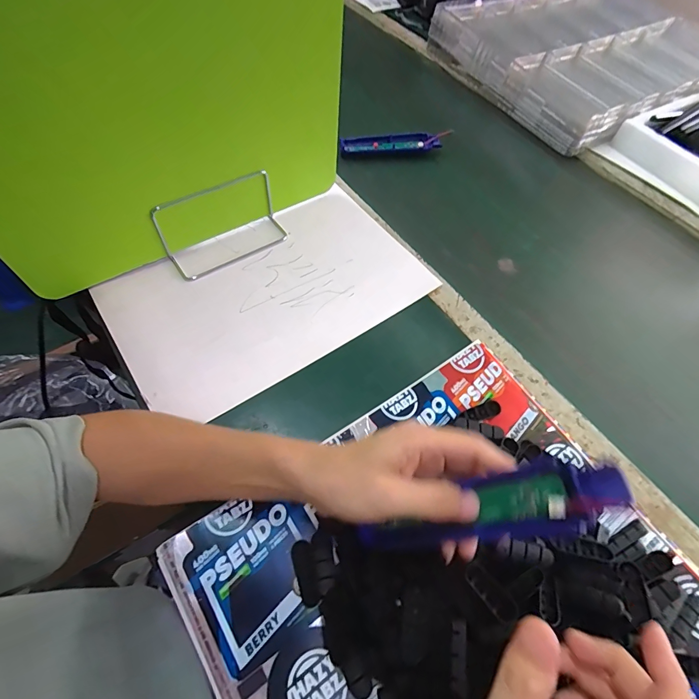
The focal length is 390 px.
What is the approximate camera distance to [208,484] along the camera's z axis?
305mm

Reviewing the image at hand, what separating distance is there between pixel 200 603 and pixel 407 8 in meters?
1.267

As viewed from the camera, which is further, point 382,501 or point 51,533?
point 51,533

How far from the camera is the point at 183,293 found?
1.552 feet

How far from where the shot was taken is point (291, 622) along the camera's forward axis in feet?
0.996

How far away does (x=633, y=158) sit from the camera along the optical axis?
2.209 ft

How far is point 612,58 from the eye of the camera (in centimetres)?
84.8

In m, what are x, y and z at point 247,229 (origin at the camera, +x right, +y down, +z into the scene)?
(-0.142, -0.167, 0.538)

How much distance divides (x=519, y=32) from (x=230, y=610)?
1.205m

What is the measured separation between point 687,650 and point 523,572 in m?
0.153

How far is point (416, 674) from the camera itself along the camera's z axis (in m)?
0.266

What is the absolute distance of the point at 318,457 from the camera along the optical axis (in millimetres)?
269

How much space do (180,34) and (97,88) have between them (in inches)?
2.47

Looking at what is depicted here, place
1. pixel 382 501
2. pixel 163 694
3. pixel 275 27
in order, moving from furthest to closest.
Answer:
pixel 163 694 > pixel 275 27 > pixel 382 501

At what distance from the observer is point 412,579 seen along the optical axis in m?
0.299

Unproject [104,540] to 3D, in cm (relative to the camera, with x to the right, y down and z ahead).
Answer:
(-45.6, 35.5, 71.9)

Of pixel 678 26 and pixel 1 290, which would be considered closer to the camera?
pixel 678 26

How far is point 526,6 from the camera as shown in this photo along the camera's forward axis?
0.889 metres

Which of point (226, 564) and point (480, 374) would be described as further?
point (480, 374)

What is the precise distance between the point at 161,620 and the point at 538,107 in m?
0.927

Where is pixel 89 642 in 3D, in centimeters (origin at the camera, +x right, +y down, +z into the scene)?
(-21.4, 24.1, 31.8)

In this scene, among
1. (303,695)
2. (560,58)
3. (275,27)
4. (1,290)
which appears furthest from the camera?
(1,290)

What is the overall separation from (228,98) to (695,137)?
0.768 m
